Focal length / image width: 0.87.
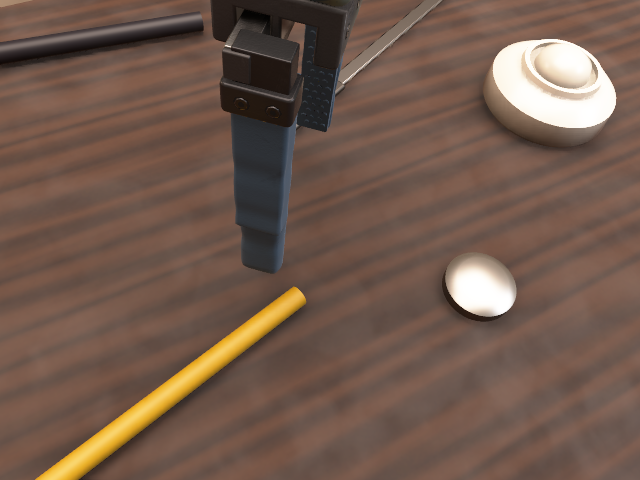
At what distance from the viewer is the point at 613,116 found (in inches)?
14.34

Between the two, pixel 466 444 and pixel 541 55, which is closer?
pixel 466 444

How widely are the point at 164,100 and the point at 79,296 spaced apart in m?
0.131

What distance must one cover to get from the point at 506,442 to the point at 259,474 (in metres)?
0.107

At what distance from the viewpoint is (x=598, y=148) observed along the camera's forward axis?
0.347 m

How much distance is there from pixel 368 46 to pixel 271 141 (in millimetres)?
228

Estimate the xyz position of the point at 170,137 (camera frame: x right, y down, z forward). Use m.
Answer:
(-0.084, -0.058, 0.316)

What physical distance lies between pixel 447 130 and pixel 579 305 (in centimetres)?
12.7

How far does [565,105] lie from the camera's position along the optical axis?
32.7 centimetres

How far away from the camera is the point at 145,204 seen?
0.290m

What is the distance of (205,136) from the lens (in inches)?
12.55

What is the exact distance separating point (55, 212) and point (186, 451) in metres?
0.138

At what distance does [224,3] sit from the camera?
15.3cm

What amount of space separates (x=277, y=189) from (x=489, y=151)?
0.188 meters

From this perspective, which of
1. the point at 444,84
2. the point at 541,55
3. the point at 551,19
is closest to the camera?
the point at 541,55

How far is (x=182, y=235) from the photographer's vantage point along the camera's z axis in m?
0.282

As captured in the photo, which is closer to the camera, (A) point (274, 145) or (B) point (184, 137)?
(A) point (274, 145)

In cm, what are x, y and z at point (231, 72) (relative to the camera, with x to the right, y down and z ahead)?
(-2.4, -4.6, 15.4)

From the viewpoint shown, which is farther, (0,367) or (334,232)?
(334,232)

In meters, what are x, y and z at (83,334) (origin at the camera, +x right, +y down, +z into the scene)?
(-0.105, 0.042, 0.250)

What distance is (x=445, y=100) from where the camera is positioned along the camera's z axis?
356mm

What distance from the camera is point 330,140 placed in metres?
0.327

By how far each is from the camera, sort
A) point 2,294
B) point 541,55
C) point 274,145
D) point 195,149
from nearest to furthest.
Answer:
point 274,145
point 2,294
point 195,149
point 541,55
